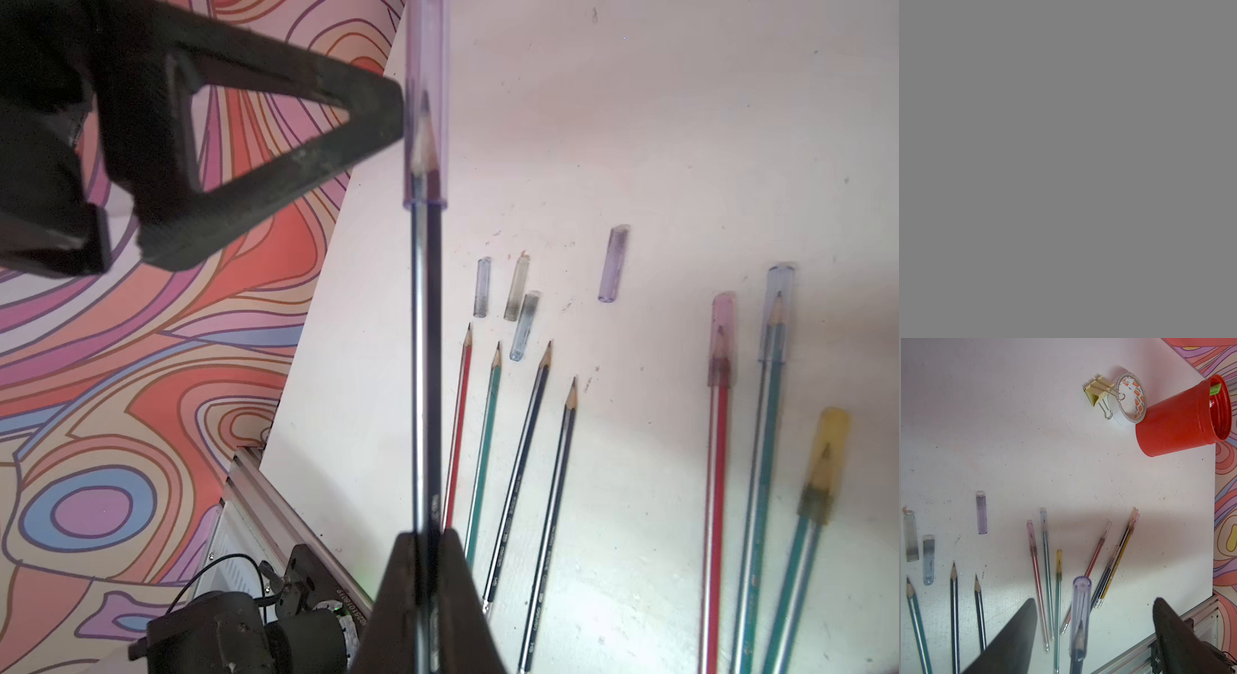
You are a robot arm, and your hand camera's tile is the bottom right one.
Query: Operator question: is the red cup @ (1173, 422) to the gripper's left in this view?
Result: No
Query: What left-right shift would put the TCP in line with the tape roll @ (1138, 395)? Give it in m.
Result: Right: 0.097m
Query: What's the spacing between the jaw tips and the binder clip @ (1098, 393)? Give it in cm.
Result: 33.3cm
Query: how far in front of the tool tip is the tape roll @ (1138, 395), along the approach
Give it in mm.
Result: 404mm
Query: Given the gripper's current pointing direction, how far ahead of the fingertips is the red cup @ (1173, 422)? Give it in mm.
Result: 321mm
